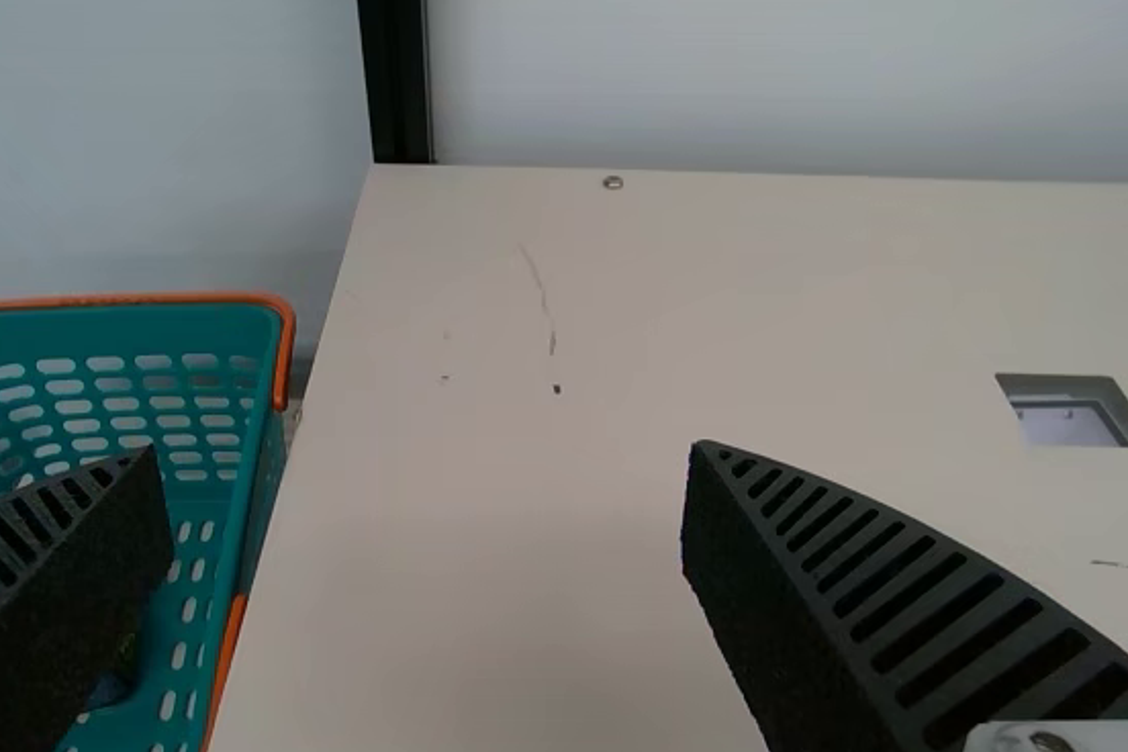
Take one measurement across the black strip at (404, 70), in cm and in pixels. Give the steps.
Actual span ≈ 4.0 cm
Endpoints: (365, 73), (426, 69)
Apparent span = sqrt((426 - 365)^2 + (73 - 69)^2) = 61 px
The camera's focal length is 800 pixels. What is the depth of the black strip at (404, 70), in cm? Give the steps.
Distance from the camera = focal length * actual span / apparent span = 800 * 4.0 / 61 = 52.5 cm
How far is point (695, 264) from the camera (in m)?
0.480
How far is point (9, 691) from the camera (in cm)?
9.0
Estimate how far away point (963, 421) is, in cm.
39.3
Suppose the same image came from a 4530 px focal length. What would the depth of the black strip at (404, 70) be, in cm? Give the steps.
Distance from the camera = focal length * actual span / apparent span = 4530 * 4.0 / 61 = 297.0 cm
